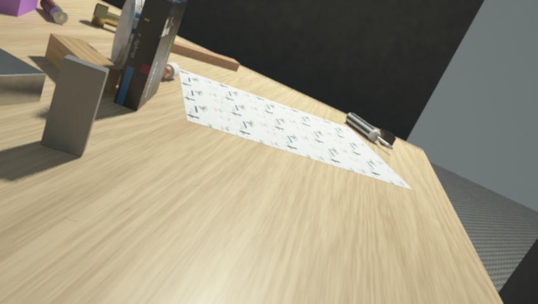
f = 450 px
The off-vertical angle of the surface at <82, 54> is 90 deg.
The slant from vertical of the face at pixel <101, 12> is 30 deg.
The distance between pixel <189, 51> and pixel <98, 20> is 15cm.
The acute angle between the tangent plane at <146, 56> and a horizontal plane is 90 deg.
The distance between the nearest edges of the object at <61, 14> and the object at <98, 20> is 5cm.
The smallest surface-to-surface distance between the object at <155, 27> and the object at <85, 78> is 11cm.
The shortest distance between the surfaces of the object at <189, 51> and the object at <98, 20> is 5cm.
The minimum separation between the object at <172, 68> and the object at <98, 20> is 15cm.
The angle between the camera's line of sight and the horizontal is 18 deg.
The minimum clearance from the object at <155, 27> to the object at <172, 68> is 6cm.
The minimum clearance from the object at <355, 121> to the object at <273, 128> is 1cm.
